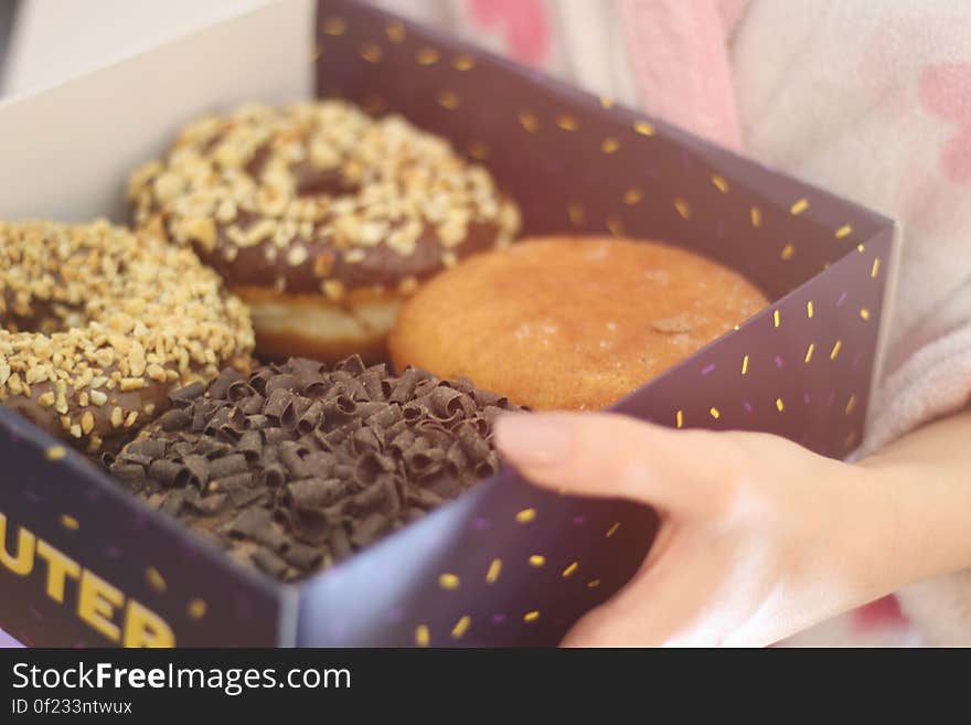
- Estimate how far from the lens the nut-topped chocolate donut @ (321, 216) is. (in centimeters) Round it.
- Somewhere near 48 centimeters.
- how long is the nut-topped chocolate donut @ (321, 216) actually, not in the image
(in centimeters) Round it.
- That's around 9 centimeters.
